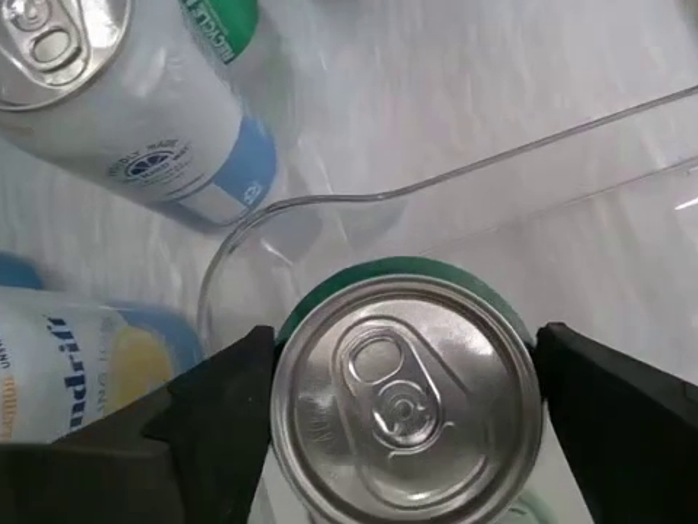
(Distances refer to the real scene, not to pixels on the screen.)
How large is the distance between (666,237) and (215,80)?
0.660 feet

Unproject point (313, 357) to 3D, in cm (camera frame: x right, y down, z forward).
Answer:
(-0.7, 1.9, 9.5)

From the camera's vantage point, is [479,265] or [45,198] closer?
[479,265]

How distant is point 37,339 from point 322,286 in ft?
0.272

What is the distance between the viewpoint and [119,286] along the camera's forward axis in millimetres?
237

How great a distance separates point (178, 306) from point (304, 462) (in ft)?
0.518

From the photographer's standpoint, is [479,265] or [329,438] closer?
[329,438]

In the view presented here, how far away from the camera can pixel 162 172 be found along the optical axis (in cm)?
15.5

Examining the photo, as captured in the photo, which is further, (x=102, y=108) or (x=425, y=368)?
(x=102, y=108)

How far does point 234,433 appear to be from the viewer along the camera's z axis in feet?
0.256

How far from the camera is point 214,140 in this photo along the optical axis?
16.2cm

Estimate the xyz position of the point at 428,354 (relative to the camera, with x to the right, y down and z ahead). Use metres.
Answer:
(0.016, 0.018, 0.093)

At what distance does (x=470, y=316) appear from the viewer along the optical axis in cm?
9.3

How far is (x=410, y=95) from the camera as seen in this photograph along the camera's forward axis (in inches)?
9.10

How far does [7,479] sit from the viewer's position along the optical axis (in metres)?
0.037

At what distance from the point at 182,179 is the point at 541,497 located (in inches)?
7.83

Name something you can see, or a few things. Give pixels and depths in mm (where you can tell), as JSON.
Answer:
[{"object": "green can", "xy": [402, 392], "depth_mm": 93}, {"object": "clear bin", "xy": [652, 189]}]

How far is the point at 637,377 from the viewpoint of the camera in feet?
0.245
